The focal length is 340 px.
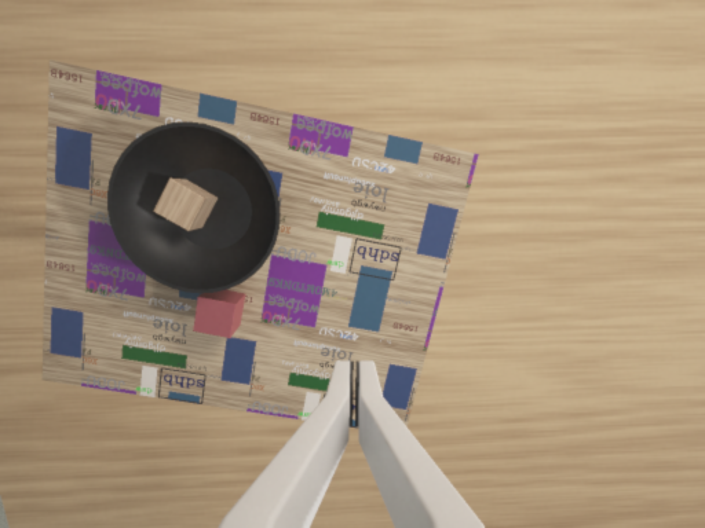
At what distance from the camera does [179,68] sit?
0.261 m

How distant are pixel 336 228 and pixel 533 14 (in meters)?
0.225

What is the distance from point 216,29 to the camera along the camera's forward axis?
0.256 meters

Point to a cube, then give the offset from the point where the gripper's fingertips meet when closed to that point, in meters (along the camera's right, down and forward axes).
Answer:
(219, 312), offset (-0.107, -0.016, 0.113)

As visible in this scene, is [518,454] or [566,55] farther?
[518,454]

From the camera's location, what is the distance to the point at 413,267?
299 millimetres

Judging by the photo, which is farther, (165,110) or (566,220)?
(566,220)

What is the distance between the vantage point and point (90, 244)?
0.935 ft

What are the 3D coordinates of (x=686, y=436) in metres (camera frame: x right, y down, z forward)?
(0.340, 0.176, 0.346)

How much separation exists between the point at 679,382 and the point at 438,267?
0.890 ft

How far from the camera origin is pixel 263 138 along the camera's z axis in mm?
273

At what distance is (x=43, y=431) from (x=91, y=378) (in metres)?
0.075

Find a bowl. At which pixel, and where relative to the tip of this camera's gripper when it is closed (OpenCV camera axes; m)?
(227, 224), offset (-0.104, -0.087, 0.124)

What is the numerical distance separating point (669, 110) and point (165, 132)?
396 mm

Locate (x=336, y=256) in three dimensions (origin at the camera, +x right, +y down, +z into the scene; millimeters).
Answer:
(-14, -7, 295)

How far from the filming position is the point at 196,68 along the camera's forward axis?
26.1 centimetres

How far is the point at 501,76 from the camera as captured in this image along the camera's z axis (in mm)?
270

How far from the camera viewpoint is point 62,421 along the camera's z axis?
31.8cm
